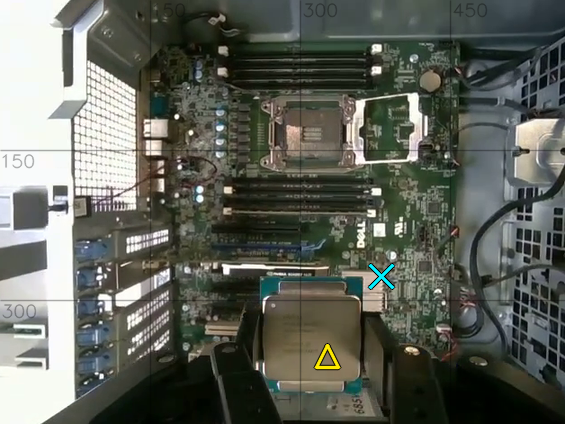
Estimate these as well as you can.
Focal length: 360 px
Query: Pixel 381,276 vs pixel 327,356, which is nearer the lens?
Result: pixel 327,356
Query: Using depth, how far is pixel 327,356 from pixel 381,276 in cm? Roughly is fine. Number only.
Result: 21
